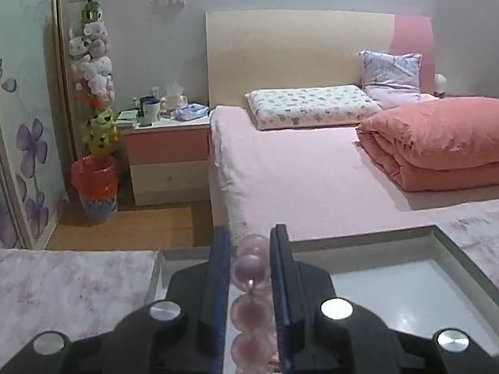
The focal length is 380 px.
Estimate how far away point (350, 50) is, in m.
2.19
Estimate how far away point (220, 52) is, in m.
2.10
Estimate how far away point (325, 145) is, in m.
1.62
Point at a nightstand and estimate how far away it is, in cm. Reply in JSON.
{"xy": [167, 152], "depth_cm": 194.3}
